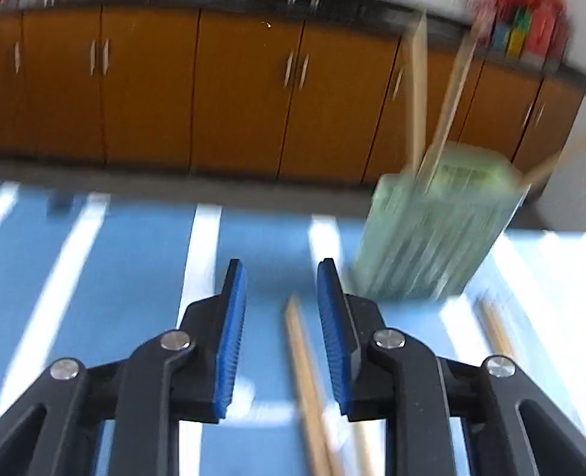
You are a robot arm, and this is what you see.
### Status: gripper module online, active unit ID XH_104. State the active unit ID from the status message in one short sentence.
The active unit ID is XH_104.

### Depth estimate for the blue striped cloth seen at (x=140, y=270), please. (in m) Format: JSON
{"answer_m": 0.34}

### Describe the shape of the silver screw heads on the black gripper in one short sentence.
The silver screw heads are round.

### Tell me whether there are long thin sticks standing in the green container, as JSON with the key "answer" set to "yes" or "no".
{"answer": "yes"}

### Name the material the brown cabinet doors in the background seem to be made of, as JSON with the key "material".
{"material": "wood"}

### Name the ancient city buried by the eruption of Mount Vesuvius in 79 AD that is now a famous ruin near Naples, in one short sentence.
The city was Pompeii.

